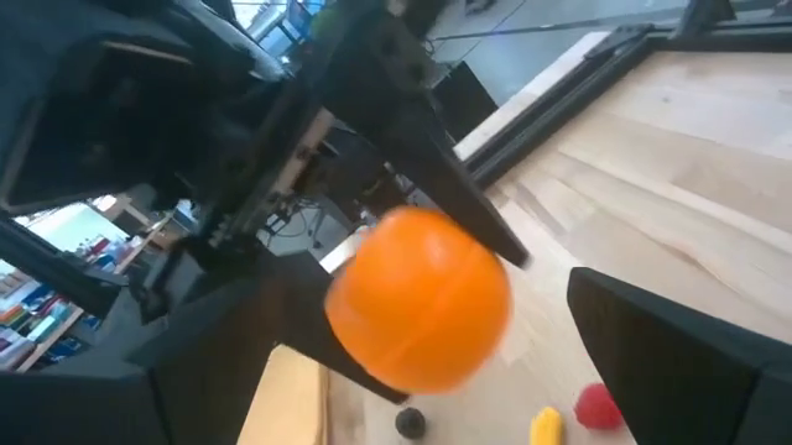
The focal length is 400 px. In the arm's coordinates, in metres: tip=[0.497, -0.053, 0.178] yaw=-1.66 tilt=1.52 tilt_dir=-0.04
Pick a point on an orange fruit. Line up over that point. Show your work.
Orange fruit: pixel (421, 297)
Where the gripper would land: (433, 286)
Error right in the picture ≈ -0.004 m
Error up in the picture ≈ -0.004 m
Picture right, in the arm's axes = (cos(yaw), sin(yaw)) = (cos(-1.66), sin(-1.66)) = (-0.089, -0.996)
Picture up, in the arm's axes = (-sin(yaw), cos(yaw)) = (0.996, -0.089)
Move = error right · picture right + error up · picture up = -0.004 · (-0.089, -0.996) + (-0.004) · (0.996, -0.089) = (-0.004, 0.004) m
New position = tip + move = (0.497, -0.053) + (-0.004, 0.004) = (0.493, -0.049) m
Length of the move = √((-0.004)² + 0.004²) = 0.006 m
Lined up before the move (within 0.02 m)? 0.006 < 0.02, so yes
